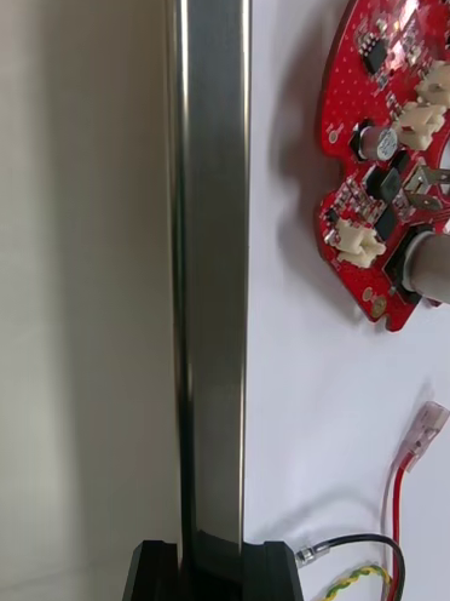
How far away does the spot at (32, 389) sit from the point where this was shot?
4.6 in

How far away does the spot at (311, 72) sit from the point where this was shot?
5.2 in

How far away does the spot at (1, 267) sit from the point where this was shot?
4.3 in

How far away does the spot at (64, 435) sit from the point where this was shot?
4.9 in

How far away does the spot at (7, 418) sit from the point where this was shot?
4.6 in

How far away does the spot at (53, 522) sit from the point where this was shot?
5.0 in

